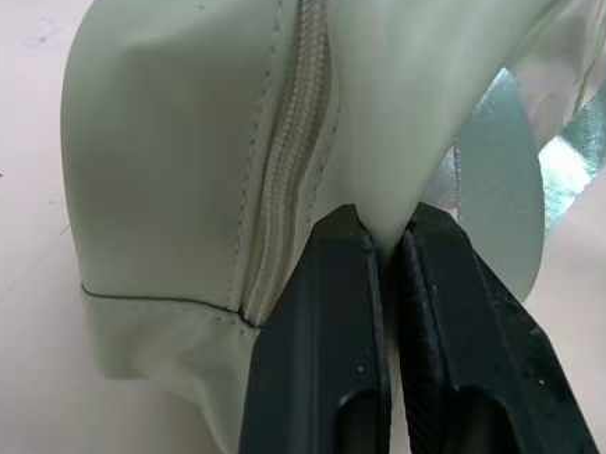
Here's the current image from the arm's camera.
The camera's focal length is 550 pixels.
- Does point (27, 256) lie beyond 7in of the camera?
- Yes.
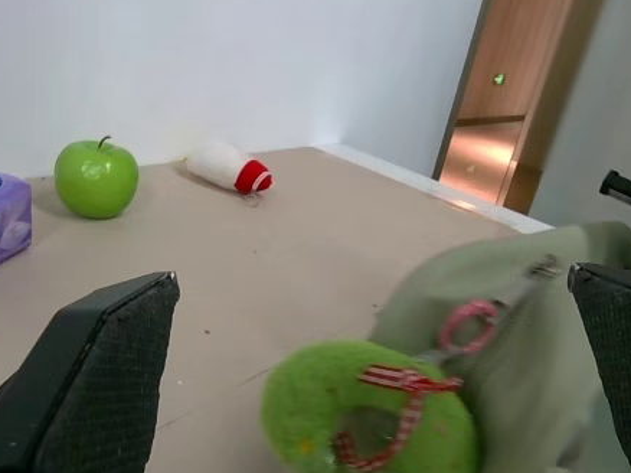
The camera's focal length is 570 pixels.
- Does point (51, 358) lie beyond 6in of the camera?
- No.
